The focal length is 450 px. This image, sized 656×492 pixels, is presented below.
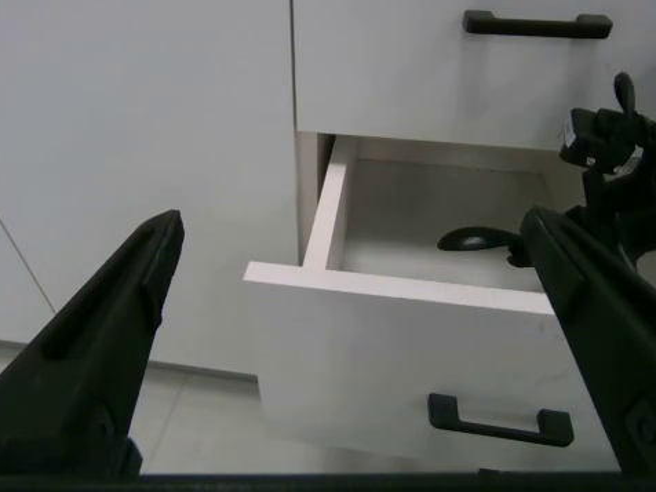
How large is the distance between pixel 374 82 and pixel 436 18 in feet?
0.22

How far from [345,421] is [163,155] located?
31.0 centimetres

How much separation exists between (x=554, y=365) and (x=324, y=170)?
0.942ft

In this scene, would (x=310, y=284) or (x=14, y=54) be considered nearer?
(x=310, y=284)

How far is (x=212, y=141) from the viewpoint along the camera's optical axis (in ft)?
1.44

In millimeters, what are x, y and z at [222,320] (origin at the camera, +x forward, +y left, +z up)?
(608, 143, -101)

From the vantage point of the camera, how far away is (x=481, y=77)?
371 millimetres

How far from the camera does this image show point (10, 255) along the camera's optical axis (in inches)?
22.92

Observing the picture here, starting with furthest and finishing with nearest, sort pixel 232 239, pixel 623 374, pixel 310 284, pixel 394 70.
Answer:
pixel 232 239 → pixel 394 70 → pixel 310 284 → pixel 623 374

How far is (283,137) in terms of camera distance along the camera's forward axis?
1.395 feet

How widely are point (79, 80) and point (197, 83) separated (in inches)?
4.53

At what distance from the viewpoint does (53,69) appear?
41.1 centimetres

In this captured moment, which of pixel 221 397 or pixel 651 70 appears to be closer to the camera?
pixel 651 70

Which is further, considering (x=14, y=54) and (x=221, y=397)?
(x=221, y=397)

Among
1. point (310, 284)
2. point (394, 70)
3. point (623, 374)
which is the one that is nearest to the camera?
point (623, 374)

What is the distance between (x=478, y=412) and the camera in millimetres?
351

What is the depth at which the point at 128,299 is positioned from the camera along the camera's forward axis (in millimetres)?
94

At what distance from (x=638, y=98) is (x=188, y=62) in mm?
378

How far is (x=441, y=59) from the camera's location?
1.201 ft

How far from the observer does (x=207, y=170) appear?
1.507 feet

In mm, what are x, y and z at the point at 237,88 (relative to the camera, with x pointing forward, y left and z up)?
(401, 81, 140)

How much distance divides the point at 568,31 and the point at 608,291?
303 millimetres

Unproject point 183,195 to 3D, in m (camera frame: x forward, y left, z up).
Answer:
(0.482, 0.155, 0.055)
